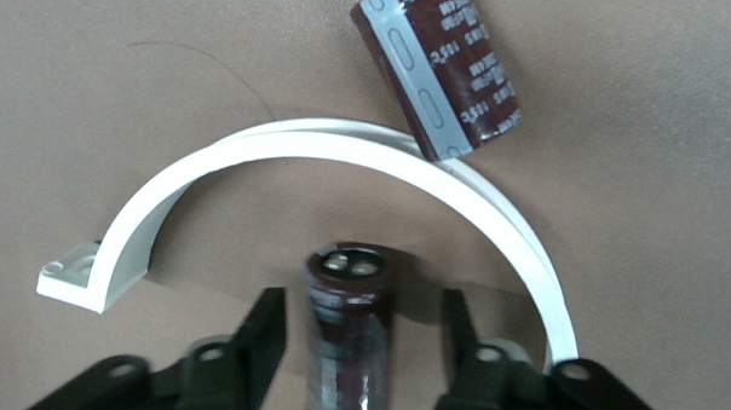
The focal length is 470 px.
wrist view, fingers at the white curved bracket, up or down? In the camera picture, the vertical way to aim at the white curved bracket is up.
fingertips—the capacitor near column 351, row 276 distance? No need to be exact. The capacitor near column 351, row 276 is located 3 centimetres from the end effector's fingertips.
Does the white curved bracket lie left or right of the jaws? The lateral correction needed for the white curved bracket is to the left.
